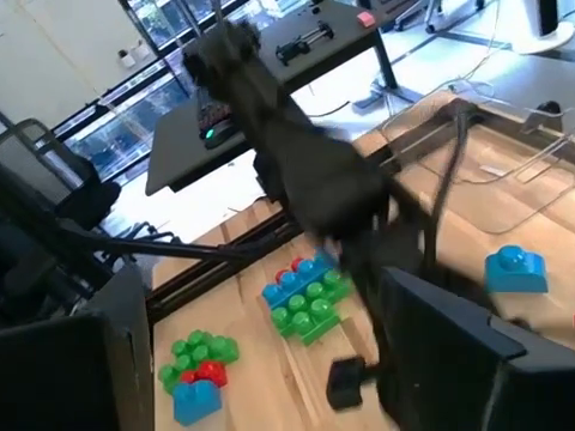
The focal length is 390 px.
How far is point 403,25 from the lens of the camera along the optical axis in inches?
138.77

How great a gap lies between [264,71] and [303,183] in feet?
0.419

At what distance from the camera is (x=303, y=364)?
53.1 cm

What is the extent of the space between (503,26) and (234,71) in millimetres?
3048

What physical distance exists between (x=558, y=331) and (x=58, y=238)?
0.676 meters

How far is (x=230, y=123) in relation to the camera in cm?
108.6

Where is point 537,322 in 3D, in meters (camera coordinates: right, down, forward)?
(0.276, 0.119, 0.438)

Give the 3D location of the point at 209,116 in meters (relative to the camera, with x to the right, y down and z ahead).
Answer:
(-0.239, -0.300, 1.174)

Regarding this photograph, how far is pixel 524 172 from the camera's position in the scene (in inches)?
23.37

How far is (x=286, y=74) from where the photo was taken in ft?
3.248

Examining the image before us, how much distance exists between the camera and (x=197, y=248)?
0.693 metres

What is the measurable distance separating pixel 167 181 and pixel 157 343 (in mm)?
495

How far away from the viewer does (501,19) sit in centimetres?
280.2

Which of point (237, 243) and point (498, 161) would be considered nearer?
point (498, 161)

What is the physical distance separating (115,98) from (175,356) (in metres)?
2.785

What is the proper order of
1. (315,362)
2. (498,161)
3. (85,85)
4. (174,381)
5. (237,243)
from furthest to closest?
(85,85), (237,243), (498,161), (174,381), (315,362)

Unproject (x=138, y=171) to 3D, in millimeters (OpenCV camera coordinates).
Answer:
(-1248, -365, 3204)

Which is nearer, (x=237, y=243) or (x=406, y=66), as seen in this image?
(x=237, y=243)

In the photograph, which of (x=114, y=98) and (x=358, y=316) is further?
(x=114, y=98)

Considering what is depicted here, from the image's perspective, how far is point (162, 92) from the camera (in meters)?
3.022

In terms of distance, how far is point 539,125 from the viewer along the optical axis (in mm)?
617

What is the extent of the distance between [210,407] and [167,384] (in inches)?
3.55

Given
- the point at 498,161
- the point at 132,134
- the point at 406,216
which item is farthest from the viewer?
the point at 132,134
